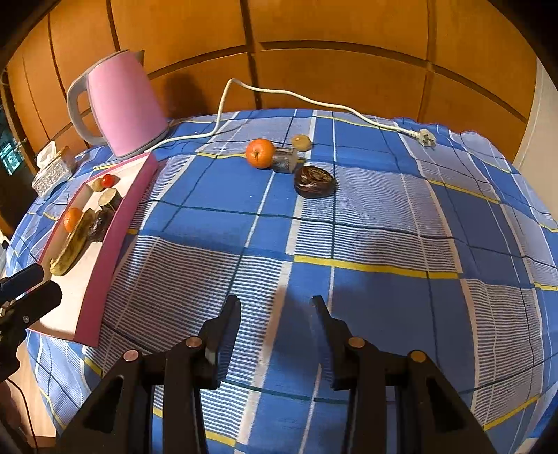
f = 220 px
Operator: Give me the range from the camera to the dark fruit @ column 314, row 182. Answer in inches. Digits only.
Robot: 8.4
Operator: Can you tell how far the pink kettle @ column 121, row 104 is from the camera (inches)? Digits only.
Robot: 10.4
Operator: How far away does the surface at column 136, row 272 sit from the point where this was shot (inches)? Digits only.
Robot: 7.0
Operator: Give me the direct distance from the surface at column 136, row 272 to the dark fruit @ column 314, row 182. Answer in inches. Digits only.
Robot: 8.0
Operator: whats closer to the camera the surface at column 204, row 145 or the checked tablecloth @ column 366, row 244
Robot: checked tablecloth @ column 366, row 244
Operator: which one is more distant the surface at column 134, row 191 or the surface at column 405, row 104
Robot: surface at column 405, row 104
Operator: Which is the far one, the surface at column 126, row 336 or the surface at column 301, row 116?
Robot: surface at column 301, row 116
